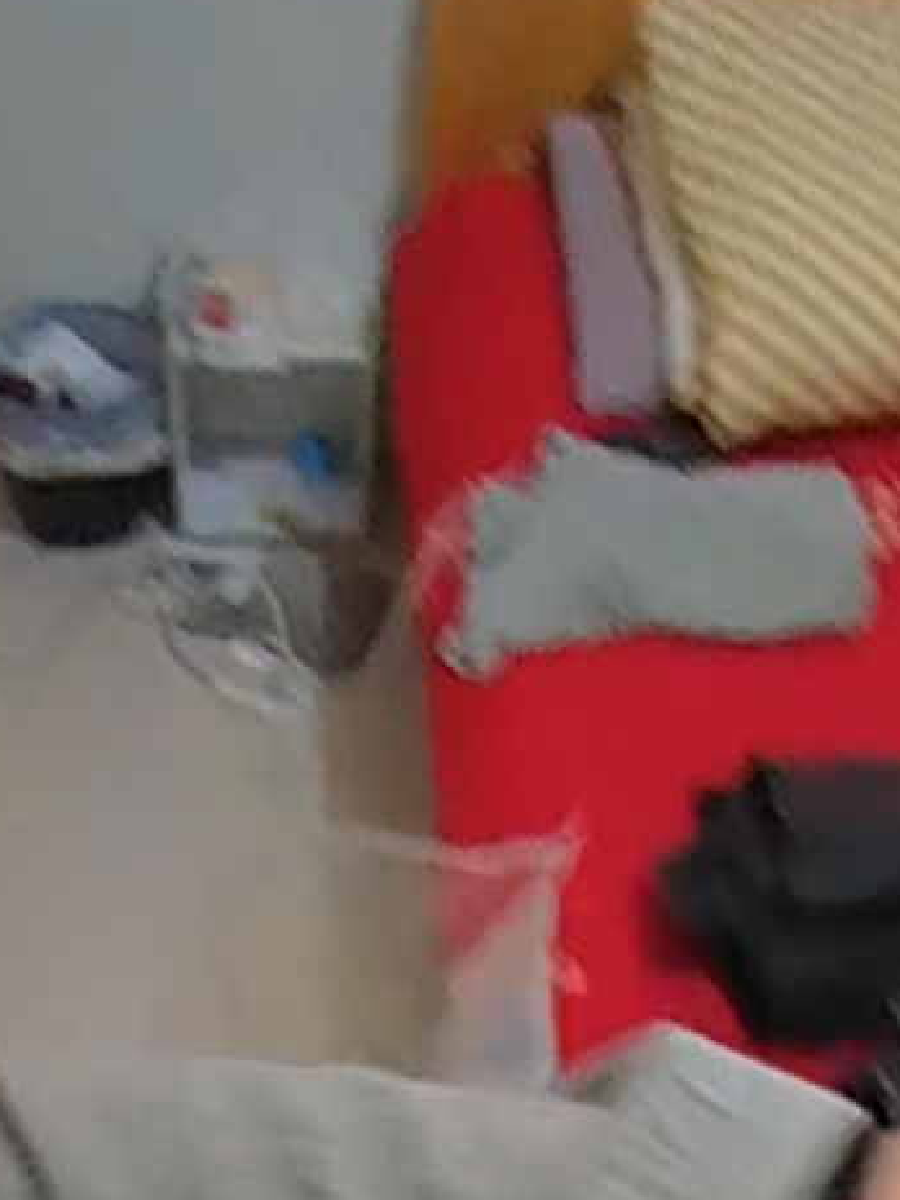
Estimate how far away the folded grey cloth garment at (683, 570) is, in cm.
172.1
